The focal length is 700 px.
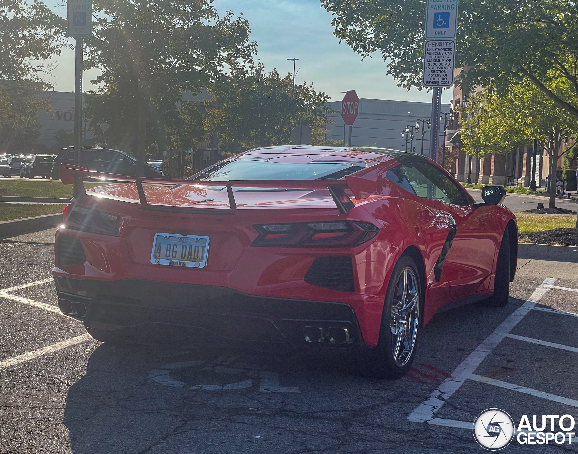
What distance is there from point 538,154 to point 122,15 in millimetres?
35715

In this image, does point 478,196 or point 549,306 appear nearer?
point 549,306

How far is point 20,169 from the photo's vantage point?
162 ft

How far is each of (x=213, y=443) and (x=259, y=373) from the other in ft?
3.56

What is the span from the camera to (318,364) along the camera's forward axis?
4.25 m

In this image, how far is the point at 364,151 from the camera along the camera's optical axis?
5266mm

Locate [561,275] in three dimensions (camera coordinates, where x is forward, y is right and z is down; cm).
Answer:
(857, 333, 59)

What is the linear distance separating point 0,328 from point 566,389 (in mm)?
3785

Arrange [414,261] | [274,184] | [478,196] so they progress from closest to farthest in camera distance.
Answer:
[274,184]
[414,261]
[478,196]

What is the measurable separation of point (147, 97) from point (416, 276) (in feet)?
73.7

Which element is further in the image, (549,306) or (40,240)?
(40,240)

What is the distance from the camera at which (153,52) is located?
79.8 feet

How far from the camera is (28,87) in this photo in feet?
84.5

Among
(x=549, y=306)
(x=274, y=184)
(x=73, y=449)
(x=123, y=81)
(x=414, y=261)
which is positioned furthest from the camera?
(x=123, y=81)

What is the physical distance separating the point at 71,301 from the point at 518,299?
4.56 m

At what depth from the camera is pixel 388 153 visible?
17.0ft

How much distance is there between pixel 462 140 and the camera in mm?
48156

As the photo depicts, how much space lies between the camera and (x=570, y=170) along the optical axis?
144 ft

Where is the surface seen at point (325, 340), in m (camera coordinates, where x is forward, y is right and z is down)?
(3.54, 0.18, 0.57)

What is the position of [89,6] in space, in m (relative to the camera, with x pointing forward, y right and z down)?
(12.16, -3.47, -3.83)

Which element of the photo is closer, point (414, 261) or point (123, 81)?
point (414, 261)

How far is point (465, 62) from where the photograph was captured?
1258 centimetres

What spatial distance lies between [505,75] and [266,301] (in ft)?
31.5
